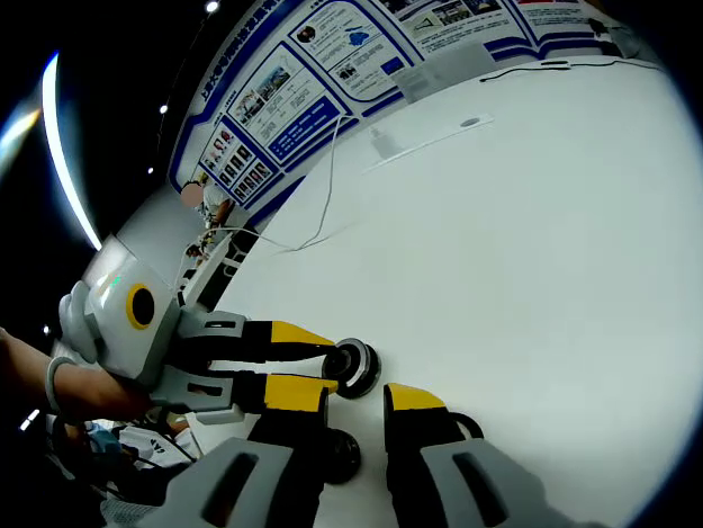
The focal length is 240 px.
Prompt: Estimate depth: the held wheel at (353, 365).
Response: In this image, the depth of the held wheel at (353, 365) is roughly 149 mm.

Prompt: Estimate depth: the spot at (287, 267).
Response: In this image, the depth of the spot at (287, 267) is roughly 405 mm.

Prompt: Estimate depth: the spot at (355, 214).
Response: In this image, the depth of the spot at (355, 214) is roughly 368 mm.

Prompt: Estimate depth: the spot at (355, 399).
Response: In this image, the depth of the spot at (355, 399) is roughly 152 mm.

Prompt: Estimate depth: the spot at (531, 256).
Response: In this image, the depth of the spot at (531, 256) is roughly 132 mm.

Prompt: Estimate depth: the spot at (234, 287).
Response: In this image, the depth of the spot at (234, 287) is roughly 581 mm.

